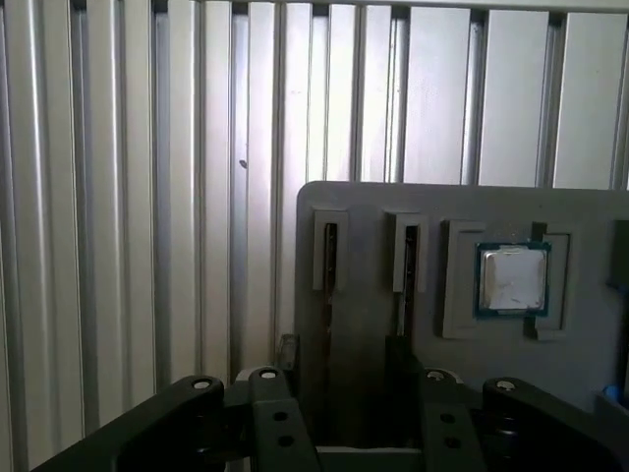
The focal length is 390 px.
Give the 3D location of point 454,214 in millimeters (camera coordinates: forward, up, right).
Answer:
(191, 13, 69)

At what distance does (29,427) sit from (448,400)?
0.233 metres

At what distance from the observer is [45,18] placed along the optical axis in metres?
0.190

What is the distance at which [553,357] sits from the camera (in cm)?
20.0

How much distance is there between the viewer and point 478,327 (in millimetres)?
198

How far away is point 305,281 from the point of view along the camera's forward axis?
0.197m

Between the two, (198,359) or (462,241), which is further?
(198,359)

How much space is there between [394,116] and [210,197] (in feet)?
0.336

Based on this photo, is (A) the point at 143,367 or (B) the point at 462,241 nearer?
(B) the point at 462,241

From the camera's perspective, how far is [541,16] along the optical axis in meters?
0.191

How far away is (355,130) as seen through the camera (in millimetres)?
197

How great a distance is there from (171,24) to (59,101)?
2.72 inches

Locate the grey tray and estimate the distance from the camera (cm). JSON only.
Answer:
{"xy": [364, 206], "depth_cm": 19.1}

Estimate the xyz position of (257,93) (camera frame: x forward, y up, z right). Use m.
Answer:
(0.195, 0.074, -0.029)

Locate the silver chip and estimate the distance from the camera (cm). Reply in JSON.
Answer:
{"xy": [512, 278], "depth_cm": 18.4}

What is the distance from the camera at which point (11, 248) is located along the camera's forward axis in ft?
0.664

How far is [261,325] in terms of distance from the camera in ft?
0.680

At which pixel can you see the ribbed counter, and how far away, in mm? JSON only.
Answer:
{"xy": [118, 197], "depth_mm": 200}

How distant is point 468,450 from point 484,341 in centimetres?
13.7
